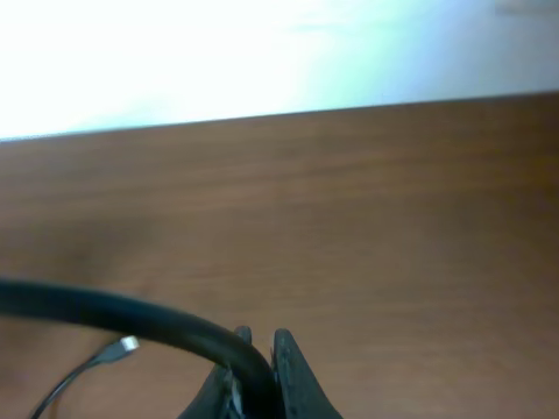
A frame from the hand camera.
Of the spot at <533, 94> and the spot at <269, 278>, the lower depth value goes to the spot at <269, 278>.
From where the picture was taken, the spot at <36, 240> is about 18.4 inches away.
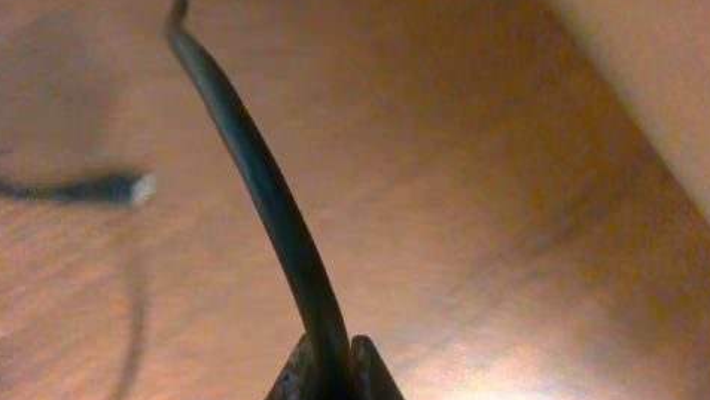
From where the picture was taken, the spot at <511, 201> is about 10.9 inches away.
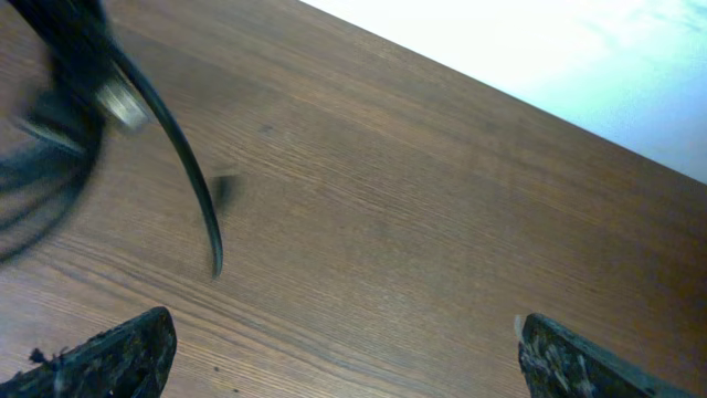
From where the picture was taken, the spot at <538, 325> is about 3.4 inches away.
